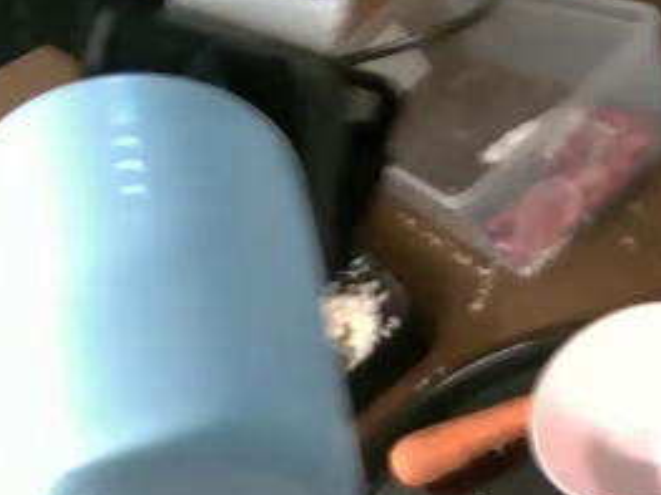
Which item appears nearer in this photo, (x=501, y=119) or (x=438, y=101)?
(x=501, y=119)

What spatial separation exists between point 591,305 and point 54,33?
387 millimetres

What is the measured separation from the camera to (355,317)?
658 millimetres

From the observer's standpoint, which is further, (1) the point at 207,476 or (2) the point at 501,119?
(2) the point at 501,119

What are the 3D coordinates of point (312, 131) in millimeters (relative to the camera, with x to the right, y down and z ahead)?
(-5, -31, 220)

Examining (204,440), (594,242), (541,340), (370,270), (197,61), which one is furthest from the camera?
(370,270)

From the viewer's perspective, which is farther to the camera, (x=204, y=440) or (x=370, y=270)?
(x=370, y=270)

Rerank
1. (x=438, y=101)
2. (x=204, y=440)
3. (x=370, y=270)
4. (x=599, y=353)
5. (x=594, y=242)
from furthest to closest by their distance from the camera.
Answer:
(x=438, y=101) > (x=370, y=270) > (x=594, y=242) > (x=599, y=353) > (x=204, y=440)

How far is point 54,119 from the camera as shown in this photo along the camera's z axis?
6.28 inches

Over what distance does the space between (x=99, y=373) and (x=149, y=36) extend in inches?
4.76

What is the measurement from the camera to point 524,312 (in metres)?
0.568

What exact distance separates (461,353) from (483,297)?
0.159 feet

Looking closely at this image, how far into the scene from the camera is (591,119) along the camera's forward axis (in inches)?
21.49

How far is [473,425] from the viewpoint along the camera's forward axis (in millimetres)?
494

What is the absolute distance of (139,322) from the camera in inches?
5.31

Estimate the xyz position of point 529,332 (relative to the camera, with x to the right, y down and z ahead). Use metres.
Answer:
(0.133, 0.058, 0.553)

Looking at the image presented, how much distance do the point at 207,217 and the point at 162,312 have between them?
0.072 ft

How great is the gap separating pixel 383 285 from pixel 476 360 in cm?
13.4

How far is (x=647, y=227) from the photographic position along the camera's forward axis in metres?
0.555

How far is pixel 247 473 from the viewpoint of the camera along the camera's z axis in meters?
0.132

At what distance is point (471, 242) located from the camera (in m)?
0.644

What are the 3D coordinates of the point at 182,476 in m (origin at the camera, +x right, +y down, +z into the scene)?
(-0.024, 0.037, 0.129)

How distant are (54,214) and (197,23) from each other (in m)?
0.101
